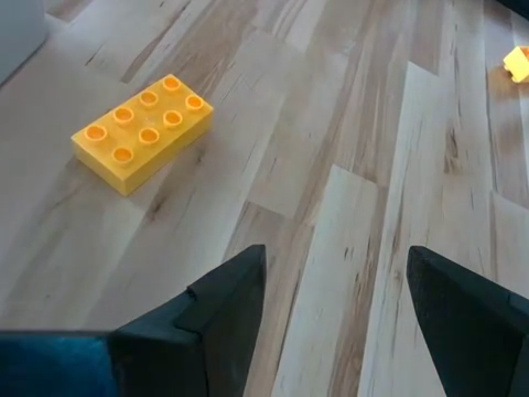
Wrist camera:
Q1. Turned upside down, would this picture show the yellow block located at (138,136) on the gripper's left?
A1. no

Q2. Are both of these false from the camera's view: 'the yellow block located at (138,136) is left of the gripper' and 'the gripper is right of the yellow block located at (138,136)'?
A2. no

